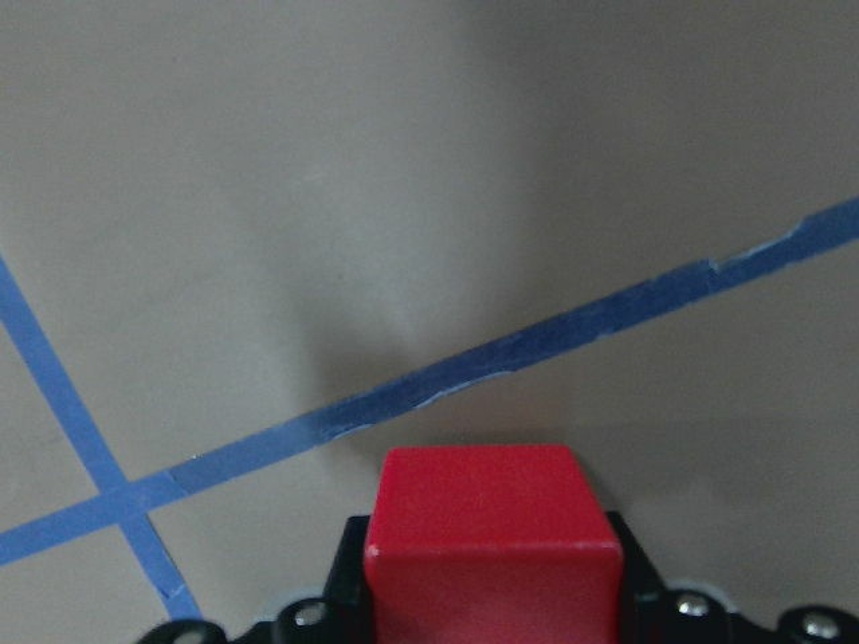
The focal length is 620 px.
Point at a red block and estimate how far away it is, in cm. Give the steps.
Position in the image: (493, 546)
Opposite edges: (365, 544), (619, 544)
Span in pixels = 619 − 365 = 254 px
Actual span ≈ 4.8 cm
Depth = focal length × actual span / span in pixels = 620 × 4.8 / 254 = 11.7 cm
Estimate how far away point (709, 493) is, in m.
0.167
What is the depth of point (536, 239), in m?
0.156
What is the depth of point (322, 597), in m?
0.117
